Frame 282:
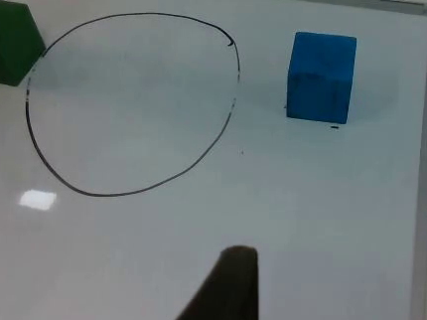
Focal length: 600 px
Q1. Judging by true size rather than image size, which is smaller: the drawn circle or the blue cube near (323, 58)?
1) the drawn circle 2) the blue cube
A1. 2

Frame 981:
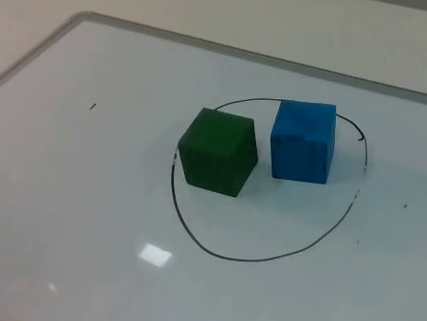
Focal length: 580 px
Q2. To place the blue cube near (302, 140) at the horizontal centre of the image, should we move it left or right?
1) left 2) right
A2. 1

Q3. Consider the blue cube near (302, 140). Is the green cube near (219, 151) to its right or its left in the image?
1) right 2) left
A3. 2

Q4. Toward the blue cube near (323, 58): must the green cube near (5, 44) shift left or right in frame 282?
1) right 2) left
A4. 1

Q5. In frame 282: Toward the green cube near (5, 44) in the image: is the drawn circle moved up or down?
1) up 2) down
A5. 1

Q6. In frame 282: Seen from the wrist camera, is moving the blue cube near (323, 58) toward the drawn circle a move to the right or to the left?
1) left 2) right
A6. 1

